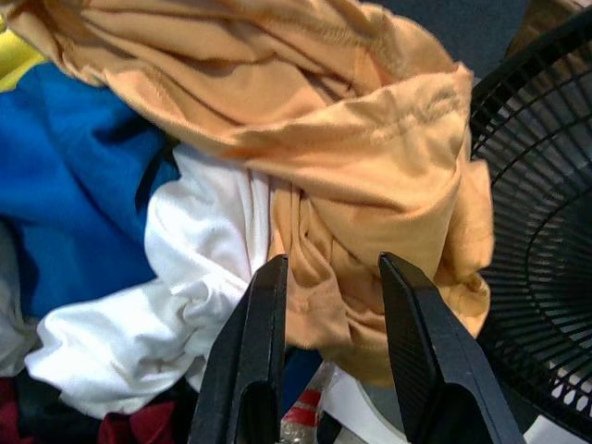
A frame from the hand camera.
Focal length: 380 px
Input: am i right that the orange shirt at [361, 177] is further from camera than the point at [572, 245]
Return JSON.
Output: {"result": false}
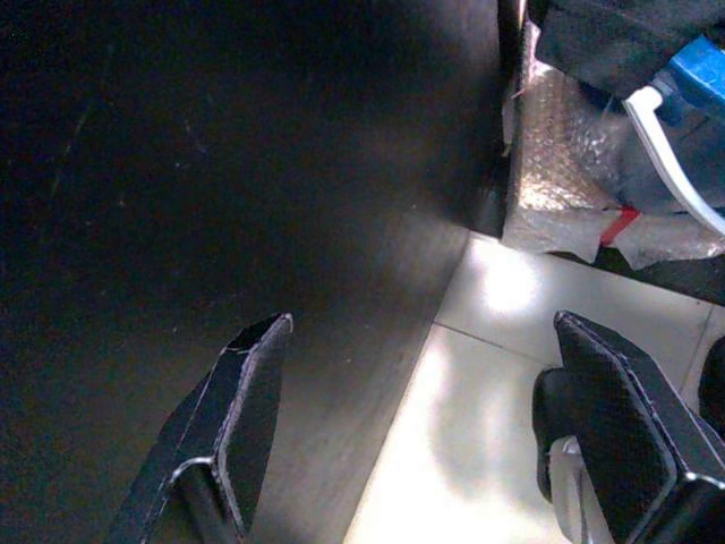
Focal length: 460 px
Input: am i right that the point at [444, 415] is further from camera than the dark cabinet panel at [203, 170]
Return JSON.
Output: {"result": true}
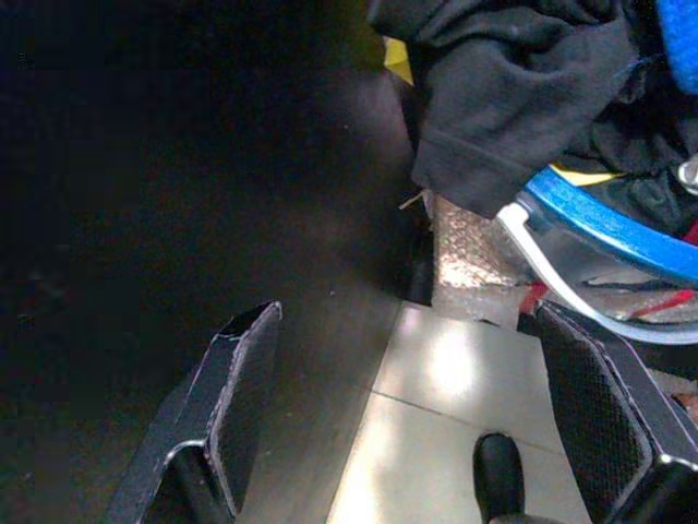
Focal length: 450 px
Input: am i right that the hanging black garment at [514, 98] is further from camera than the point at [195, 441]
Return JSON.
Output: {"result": true}
